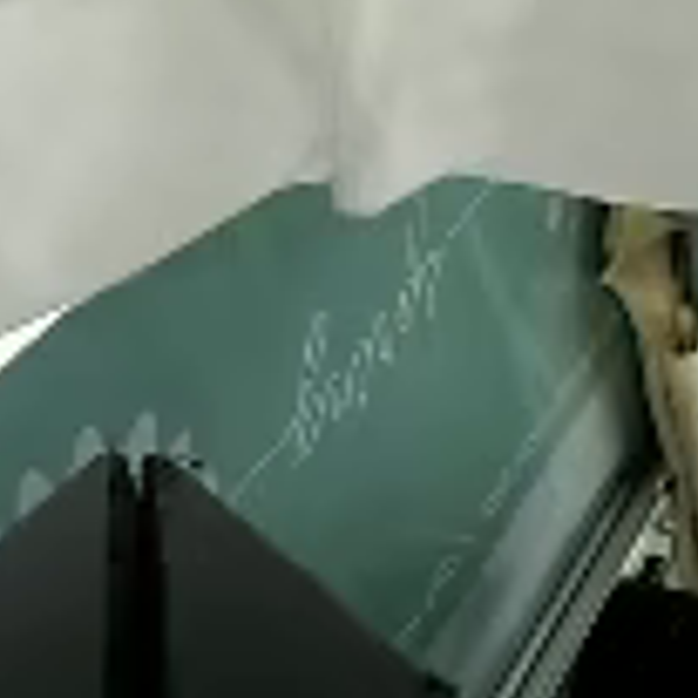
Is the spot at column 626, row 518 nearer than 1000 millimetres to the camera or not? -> yes
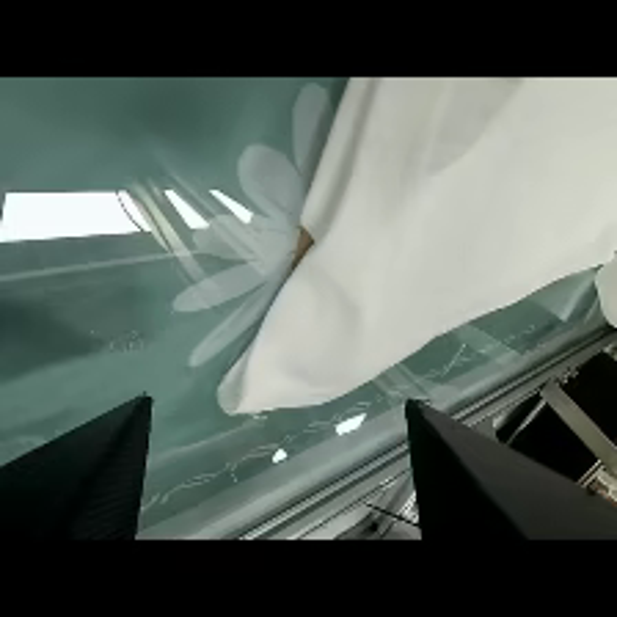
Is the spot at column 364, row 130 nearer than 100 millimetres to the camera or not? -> no
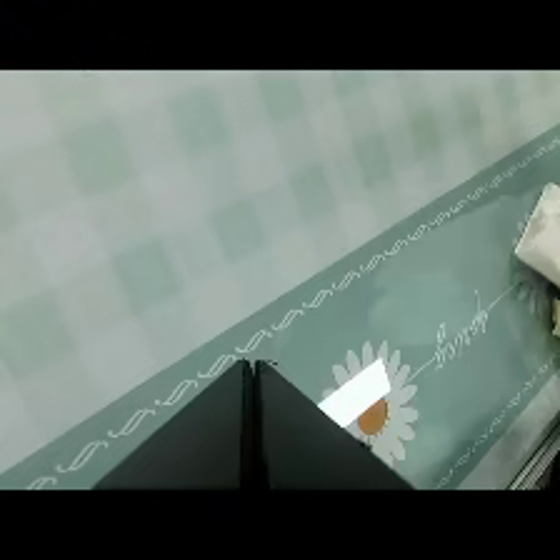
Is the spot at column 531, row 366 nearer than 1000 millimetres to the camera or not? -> yes
